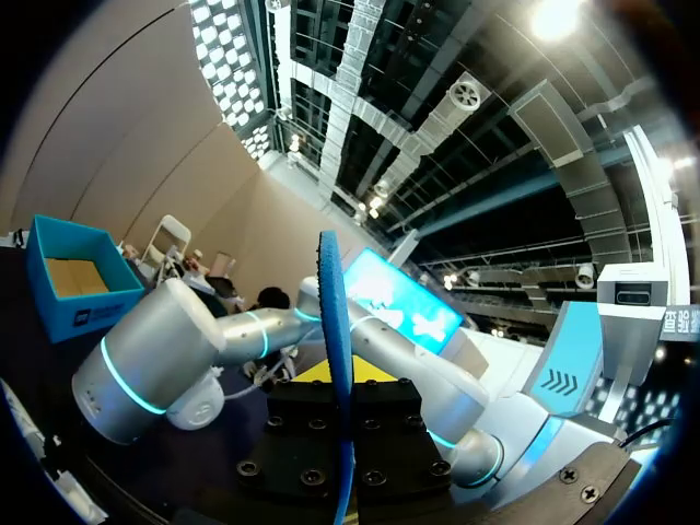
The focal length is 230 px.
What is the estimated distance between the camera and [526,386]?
1352mm

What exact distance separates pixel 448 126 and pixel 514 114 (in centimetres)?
159.8

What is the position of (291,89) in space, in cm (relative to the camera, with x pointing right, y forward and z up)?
(-183.6, 569.7, 581.0)

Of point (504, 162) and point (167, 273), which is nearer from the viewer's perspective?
point (167, 273)

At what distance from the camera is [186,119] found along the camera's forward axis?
4.626 feet

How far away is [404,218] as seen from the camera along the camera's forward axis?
904.4cm

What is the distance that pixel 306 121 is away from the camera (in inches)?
288.75

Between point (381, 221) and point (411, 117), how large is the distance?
213.25 inches

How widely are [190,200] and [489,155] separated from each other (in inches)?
250.65

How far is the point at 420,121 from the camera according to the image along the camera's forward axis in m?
4.980

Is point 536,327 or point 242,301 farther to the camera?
point 536,327

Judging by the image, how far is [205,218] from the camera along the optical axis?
88.18 inches

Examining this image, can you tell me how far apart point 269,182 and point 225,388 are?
7.383ft

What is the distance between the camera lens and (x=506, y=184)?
4600mm

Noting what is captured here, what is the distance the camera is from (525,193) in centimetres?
406.5

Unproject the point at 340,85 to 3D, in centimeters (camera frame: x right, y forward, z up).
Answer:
(-18.9, 458.2, 466.9)

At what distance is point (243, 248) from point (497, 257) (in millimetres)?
7838

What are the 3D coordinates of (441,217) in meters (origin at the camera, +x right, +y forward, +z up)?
(3.200, 7.371, 1.751)

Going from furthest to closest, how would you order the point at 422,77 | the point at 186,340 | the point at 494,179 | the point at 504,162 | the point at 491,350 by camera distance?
the point at 494,179 > the point at 504,162 > the point at 422,77 > the point at 491,350 > the point at 186,340

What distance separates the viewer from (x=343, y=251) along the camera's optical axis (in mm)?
2296

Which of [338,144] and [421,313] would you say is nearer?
[421,313]

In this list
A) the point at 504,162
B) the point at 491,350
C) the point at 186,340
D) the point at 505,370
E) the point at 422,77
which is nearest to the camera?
the point at 186,340

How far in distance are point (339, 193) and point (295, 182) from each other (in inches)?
88.58
